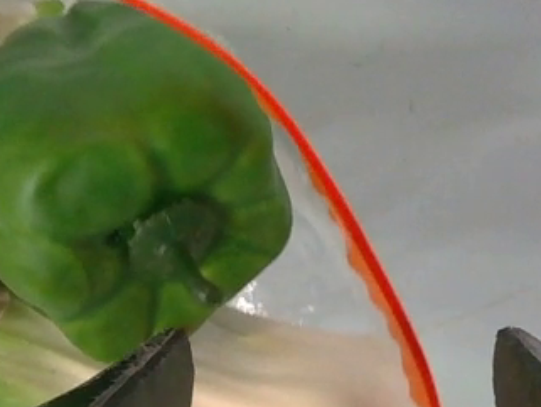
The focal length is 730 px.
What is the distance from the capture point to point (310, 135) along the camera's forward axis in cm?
40.1

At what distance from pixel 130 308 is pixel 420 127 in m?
0.27

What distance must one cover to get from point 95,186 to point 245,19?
27.2 centimetres

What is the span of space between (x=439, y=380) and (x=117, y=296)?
265 millimetres

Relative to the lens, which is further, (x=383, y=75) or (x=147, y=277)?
(x=383, y=75)

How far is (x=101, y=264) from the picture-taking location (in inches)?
6.24

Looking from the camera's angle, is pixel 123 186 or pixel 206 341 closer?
pixel 123 186

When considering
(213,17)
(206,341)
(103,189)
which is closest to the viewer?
(103,189)

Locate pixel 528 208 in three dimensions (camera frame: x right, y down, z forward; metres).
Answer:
(0.148, 0.003, 0.403)

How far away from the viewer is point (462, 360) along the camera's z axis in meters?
0.39

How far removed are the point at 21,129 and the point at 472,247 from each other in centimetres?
29.6

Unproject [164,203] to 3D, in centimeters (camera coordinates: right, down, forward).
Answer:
(-2.3, 0.0, 16.6)

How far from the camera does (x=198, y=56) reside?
0.17m

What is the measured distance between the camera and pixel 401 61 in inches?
16.12

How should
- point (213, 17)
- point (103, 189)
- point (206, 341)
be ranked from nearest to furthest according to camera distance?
point (103, 189) < point (206, 341) < point (213, 17)

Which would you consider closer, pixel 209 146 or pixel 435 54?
pixel 209 146

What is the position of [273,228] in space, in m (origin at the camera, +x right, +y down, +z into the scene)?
(0.001, 0.006, 0.178)

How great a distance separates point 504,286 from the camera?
15.55 inches

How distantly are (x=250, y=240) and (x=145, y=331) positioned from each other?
3.2 centimetres

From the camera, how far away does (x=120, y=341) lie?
0.17 m

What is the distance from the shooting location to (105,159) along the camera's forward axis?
0.496 ft

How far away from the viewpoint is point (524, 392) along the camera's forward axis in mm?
117

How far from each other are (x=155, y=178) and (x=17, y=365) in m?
0.06
